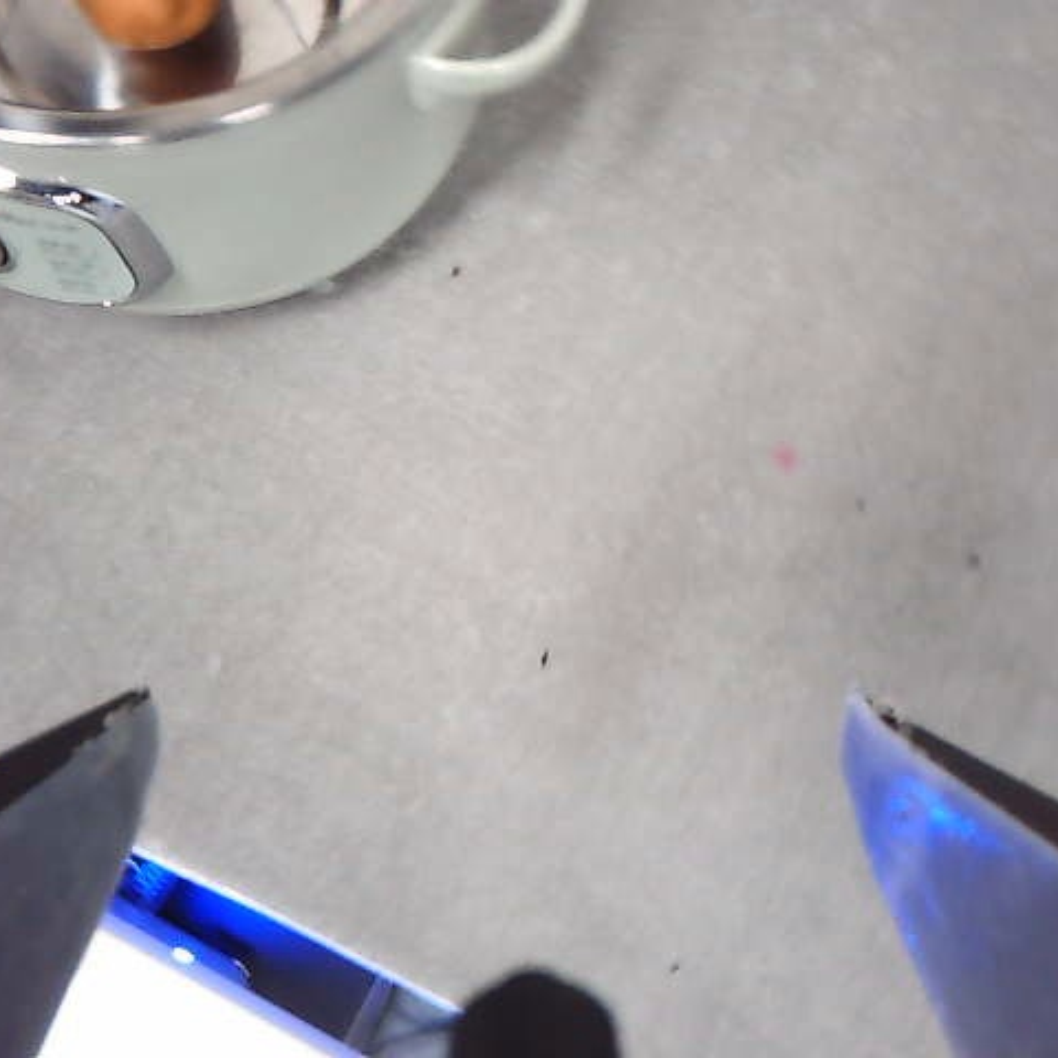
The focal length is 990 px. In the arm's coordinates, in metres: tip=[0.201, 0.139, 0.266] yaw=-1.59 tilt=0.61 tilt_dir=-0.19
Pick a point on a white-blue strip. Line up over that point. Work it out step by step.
White-blue strip: at (162, 1003)
Spot straight below the gripper: (434, 743)
Error right in the image ~ -0.028 m
Error up in the image ~ -0.019 m
Image right, in the arm's axes = (cos(yaw), sin(yaw)) = (cos(-1.59), sin(-1.59)) = (-0.019, -1.000)
Image up, in the arm's axes = (-sin(yaw), cos(yaw)) = (1.000, -0.019)
Move = error right * image right + error up * image up = -0.028 * (-0.019, -1.000) + (-0.019) * (1.000, -0.019) = (-0.018, 0.028) m
New position = tip + move = (0.201, 0.139) + (-0.018, 0.028) = (0.183, 0.167) m
Distance to move = sqrt((-0.018)**2 + 0.028**2) = 0.033 m
Lined up before moving (within 0.02 m)? 0.033 >= 0.02, so no
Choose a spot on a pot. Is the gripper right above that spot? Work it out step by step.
Pot: at (175, 186)
Spot straight below the gripper: (434, 743)
Error right in the image ~ -0.085 m
Error up in the image ~ 0.157 m
Image right, in the arm's axes = (cos(yaw), sin(yaw)) = (cos(-1.59), sin(-1.59)) = (-0.019, -1.000)
Image up, in the arm's axes = (-sin(yaw), cos(yaw)) = (1.000, -0.019)
Move = error right * image right + error up * image up = -0.085 * (-0.019, -1.000) + 0.157 * (1.000, -0.019) = (0.159, 0.082) m
New position = tip + move = (0.201, 0.139) + (0.159, 0.082) = (0.360, 0.221) m
Distance to move = sqrt(0.159**2 + 0.082**2) = 0.179 m
Lined up (within 0.02 m)? 0.179 >= 0.02, so no
